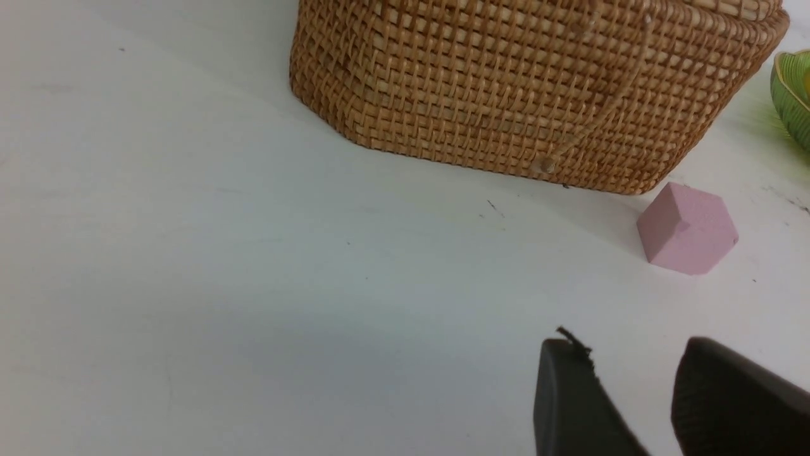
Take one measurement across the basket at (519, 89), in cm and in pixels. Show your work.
True span ≈ 24.6 cm
Edges: (297, 97), (731, 97)
Span in pixels = 731 − 297 = 434 px
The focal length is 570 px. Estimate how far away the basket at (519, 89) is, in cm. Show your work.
Depth = focal length × true span / span in pixels = 570 × 24.6 / 434 = 32.3 cm
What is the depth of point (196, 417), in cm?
19.6
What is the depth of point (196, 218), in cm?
25.5
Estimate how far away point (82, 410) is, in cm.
18.7
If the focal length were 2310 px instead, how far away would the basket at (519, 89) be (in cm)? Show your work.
Depth = focal length × true span / span in pixels = 2310 × 24.6 / 434 = 130.9 cm
